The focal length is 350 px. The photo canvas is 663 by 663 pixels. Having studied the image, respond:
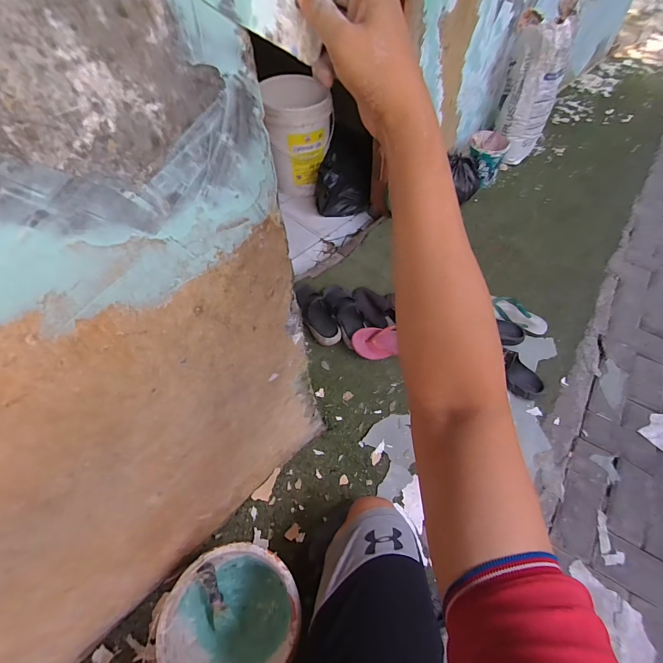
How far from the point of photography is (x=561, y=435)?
965 millimetres

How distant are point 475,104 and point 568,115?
1024mm

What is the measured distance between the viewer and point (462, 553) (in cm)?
22.1

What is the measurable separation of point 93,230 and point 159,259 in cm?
5.8

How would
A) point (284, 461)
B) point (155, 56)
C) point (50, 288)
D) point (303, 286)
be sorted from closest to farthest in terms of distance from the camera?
point (155, 56) → point (50, 288) → point (284, 461) → point (303, 286)

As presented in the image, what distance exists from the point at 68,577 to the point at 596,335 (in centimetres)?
154.2

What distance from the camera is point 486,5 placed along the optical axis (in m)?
1.342

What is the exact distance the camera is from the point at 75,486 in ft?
1.363

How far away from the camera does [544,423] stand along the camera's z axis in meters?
0.970

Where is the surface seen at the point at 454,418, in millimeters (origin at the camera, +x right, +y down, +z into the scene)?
(102, 73, 274)

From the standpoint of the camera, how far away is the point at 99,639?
2.299 ft

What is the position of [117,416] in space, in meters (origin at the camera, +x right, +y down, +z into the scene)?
(-0.237, 0.097, 0.402)

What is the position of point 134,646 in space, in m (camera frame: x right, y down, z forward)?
(-0.416, 0.674, 0.721)

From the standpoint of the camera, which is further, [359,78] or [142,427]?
[142,427]

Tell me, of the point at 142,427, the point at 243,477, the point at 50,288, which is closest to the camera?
the point at 50,288

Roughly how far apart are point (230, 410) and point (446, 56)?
1.466m

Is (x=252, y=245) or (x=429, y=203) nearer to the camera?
(x=429, y=203)

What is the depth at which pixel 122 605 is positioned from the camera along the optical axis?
0.692 metres

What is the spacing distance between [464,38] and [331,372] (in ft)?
4.306

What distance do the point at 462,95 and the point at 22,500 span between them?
1.901 meters

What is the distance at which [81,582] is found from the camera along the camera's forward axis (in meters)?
0.543

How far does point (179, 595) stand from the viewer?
0.653 metres
